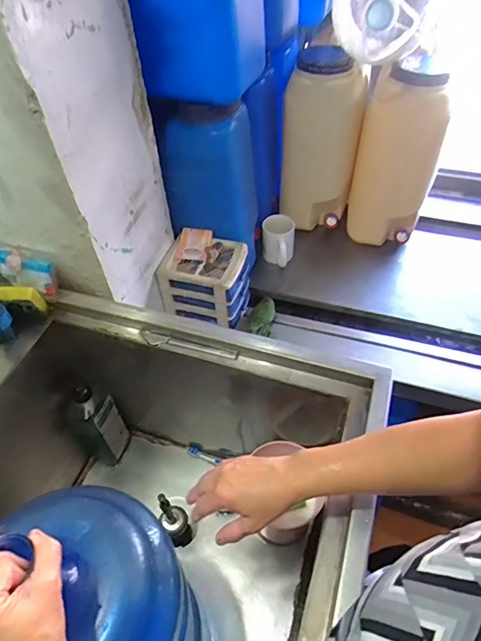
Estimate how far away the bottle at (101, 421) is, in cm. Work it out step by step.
Edge pixels: (77, 387), (116, 465)
Real size ≈ 18.1 cm
Apparent size = √((116 - 77)² + (465 - 387)²) = 87 px
Focal length ≈ 440 px
Distance from the camera = focal length × real size / apparent size = 440 × 18.1 / 87 = 91.5 cm
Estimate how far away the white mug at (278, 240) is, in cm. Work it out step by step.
Edge pixels: (279, 214), (279, 267)
Real size ≈ 13.3 cm
Apparent size = 267 - 214 = 53 px
Distance from the camera = focal length × real size / apparent size = 440 × 13.3 / 53 = 110.4 cm
